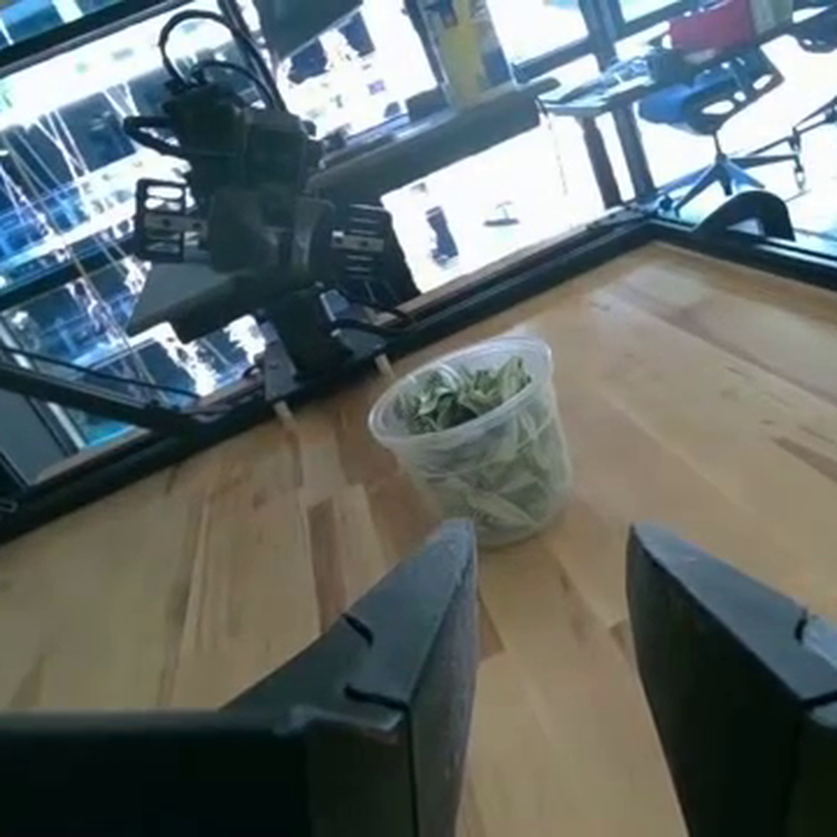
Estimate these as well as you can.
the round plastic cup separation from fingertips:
28cm
